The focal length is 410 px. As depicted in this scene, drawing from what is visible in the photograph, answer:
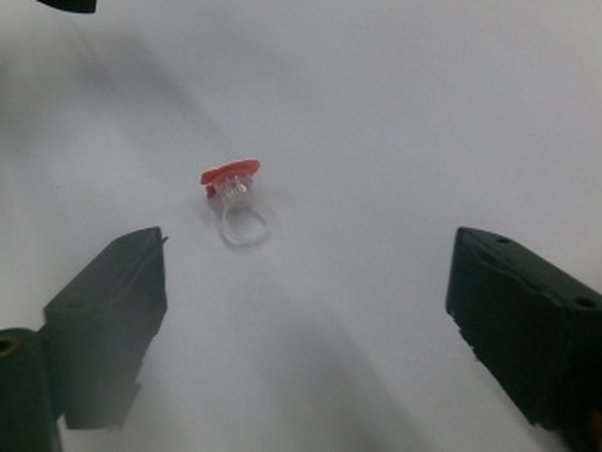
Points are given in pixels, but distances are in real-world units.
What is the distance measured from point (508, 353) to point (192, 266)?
115 millimetres

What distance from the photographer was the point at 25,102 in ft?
0.72

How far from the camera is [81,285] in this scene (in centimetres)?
7.0

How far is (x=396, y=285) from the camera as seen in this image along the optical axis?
16.1cm

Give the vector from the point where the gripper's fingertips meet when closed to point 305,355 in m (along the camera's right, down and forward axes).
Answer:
(0.001, 0.036, 0.029)

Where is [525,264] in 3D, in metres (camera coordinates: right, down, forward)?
(0.043, 0.008, 0.083)

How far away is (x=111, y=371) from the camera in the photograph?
67mm

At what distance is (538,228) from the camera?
18.1cm

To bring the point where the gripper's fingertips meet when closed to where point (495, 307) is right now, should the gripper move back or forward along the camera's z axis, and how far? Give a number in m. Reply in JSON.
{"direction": "back", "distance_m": 0.027}

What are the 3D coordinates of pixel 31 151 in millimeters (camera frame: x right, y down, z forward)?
(-136, -38, 195)

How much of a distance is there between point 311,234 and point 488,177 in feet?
0.30

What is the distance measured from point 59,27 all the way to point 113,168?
157 millimetres

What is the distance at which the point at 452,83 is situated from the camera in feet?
0.81

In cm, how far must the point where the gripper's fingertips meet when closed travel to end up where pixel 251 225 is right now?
6.7

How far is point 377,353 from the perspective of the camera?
0.471 ft

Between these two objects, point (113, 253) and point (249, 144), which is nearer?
point (113, 253)

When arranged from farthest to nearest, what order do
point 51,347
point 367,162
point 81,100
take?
point 81,100
point 367,162
point 51,347

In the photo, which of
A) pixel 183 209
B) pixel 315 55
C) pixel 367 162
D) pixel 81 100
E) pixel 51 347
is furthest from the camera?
pixel 315 55

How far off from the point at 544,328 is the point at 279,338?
89 mm

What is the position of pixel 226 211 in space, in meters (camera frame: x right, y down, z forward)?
(-0.033, -0.006, 0.179)

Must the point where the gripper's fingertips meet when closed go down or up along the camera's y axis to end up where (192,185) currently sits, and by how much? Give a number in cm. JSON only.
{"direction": "up", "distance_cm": 2.7}

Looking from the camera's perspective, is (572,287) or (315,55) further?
(315,55)

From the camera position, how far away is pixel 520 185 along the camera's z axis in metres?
0.20

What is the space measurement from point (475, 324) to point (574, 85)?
22.2 centimetres

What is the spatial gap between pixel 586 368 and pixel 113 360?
0.08m

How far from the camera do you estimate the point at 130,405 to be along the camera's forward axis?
0.13 m

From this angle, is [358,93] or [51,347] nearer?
[51,347]
